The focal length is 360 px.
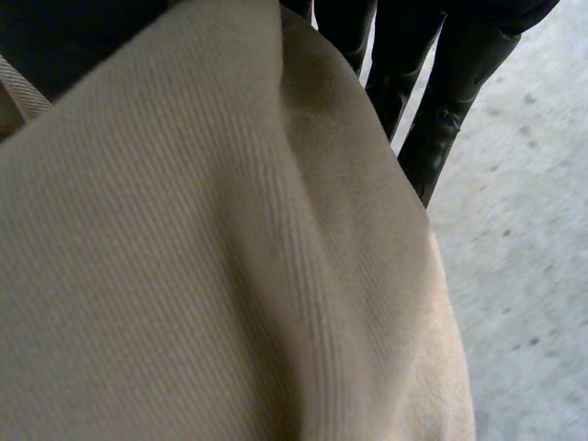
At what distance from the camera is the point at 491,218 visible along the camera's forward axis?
472mm

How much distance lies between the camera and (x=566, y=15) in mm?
581

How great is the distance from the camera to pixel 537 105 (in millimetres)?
526

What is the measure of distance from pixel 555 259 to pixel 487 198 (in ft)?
0.351

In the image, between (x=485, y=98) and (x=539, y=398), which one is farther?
(x=485, y=98)

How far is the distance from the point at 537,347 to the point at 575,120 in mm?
325

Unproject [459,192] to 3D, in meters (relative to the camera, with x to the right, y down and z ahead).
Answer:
(0.231, -0.034, 0.493)

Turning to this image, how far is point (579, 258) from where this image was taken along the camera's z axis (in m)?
0.435

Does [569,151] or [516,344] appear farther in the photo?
[569,151]

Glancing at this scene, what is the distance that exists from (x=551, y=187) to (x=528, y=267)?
0.119 meters

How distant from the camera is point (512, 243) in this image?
1.492 feet

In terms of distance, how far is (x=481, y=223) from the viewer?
47.1 centimetres

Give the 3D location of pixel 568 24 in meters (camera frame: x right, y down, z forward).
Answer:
(0.442, -0.308, 0.572)

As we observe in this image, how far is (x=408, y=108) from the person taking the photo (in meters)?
0.561

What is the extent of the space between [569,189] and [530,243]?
0.095 m

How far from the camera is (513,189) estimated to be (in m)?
0.482
